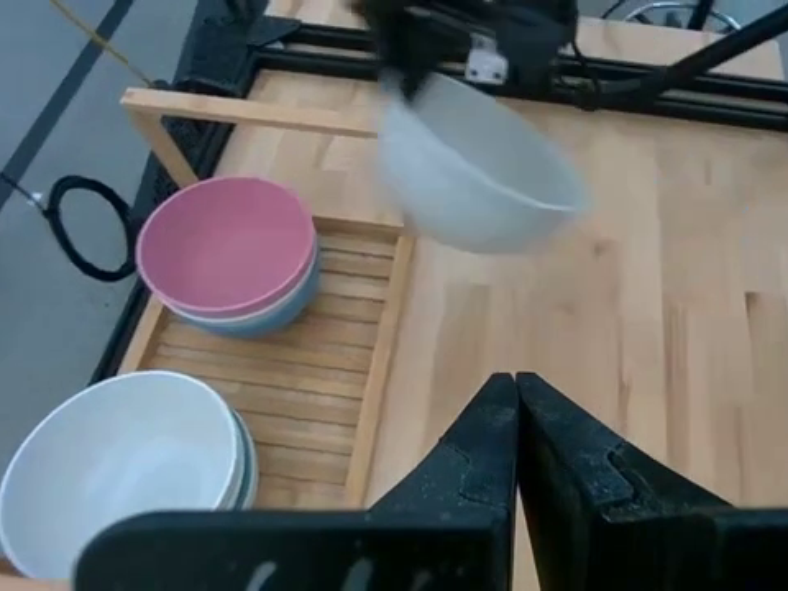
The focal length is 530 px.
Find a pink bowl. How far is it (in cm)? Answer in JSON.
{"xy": [227, 238], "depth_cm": 49.8}
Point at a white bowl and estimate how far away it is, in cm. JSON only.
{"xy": [128, 453], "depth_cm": 41.6}
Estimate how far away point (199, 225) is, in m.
0.487
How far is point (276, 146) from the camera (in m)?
0.655
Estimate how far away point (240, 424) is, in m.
0.420
